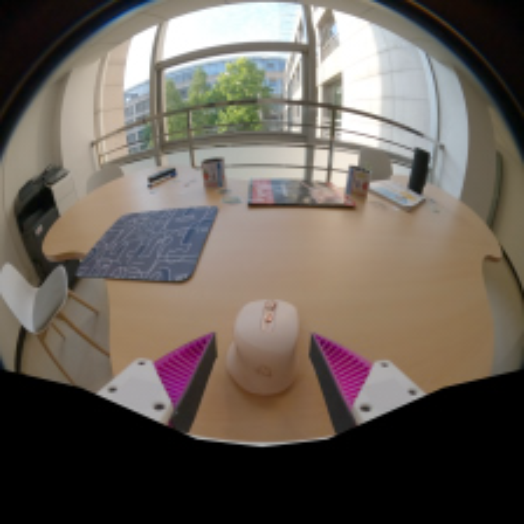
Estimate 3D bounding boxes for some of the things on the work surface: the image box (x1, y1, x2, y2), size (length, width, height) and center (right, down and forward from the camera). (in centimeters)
1. beige computer mouse: [227, 299, 299, 395], [9.9, 6.5, 4.1], [0.2, 8.1, 19.2] cm

